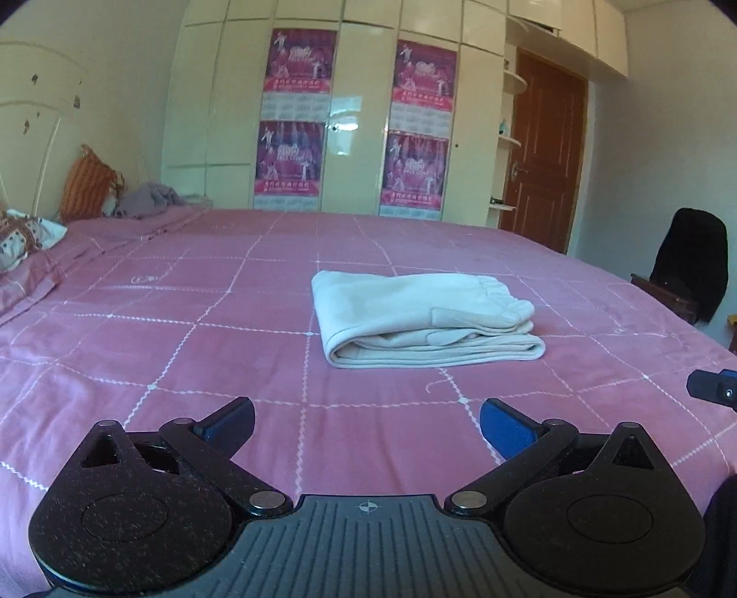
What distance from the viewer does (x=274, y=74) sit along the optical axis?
154.2cm

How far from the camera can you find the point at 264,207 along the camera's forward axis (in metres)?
1.876

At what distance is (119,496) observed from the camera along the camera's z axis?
5.1cm

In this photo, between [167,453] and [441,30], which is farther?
[441,30]

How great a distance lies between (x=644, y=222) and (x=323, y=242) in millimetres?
2680

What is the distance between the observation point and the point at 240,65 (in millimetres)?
1472

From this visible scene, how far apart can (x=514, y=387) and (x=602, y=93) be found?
11.380ft

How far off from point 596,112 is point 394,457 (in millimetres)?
3587

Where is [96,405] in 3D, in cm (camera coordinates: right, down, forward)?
(-23.6, 7.3, 22.8)

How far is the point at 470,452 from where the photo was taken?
25.0cm

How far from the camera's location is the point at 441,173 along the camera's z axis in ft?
6.459

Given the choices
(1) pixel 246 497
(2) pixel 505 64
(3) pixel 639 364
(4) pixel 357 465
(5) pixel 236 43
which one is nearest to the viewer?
(1) pixel 246 497

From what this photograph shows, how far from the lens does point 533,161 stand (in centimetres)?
246.5

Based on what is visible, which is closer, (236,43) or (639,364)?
(639,364)

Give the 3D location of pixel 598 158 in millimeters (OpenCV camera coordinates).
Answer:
(2115, -1502, 2409)

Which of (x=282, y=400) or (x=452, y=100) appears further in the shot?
(x=452, y=100)

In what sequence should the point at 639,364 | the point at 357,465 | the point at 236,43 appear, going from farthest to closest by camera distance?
1. the point at 236,43
2. the point at 639,364
3. the point at 357,465

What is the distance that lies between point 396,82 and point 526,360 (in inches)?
75.93

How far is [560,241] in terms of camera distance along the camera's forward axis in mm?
2835

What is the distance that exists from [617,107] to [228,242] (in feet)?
10.812

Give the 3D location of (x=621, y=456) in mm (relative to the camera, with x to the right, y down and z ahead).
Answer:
(71, 37, 72)

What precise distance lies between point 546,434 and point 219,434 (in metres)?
0.099

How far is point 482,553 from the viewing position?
47 mm
